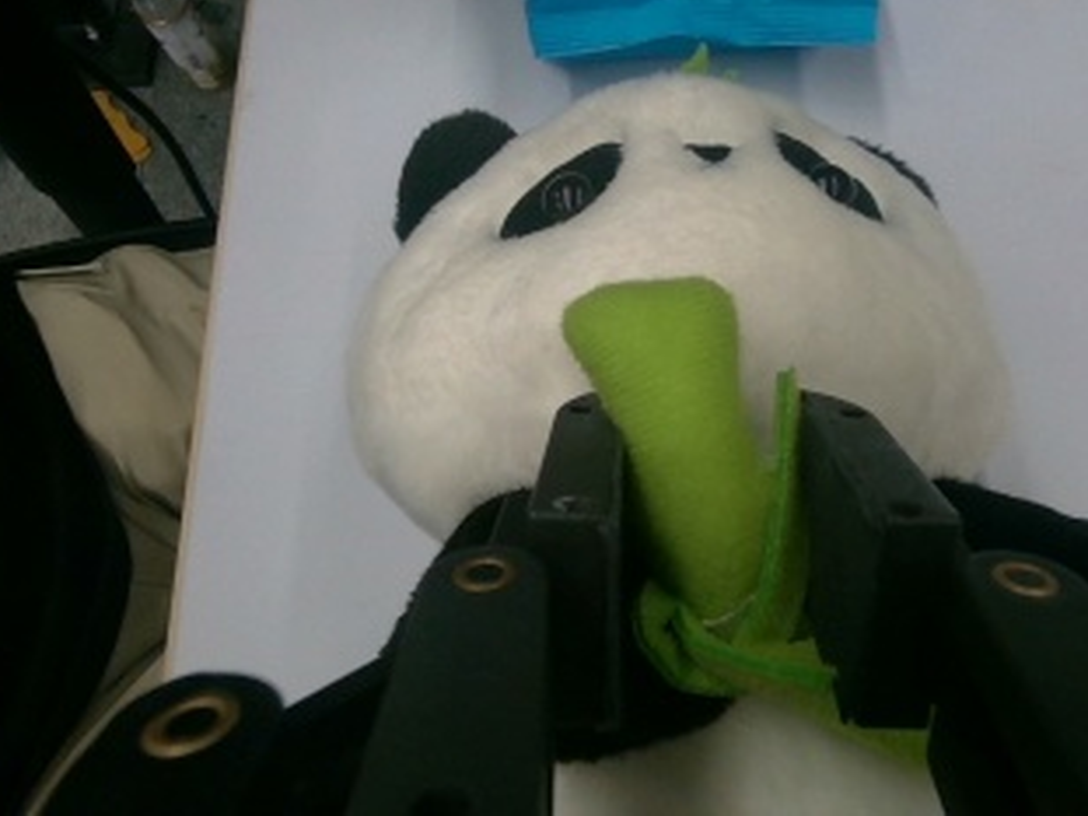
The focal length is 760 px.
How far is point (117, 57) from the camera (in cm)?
111.1
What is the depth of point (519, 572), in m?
0.069
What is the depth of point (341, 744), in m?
0.060
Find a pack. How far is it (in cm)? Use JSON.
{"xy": [697, 12], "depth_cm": 23.8}
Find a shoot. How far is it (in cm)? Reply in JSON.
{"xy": [687, 450], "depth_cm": 9.3}
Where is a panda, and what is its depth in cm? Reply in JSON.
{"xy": [669, 215], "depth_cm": 13.0}
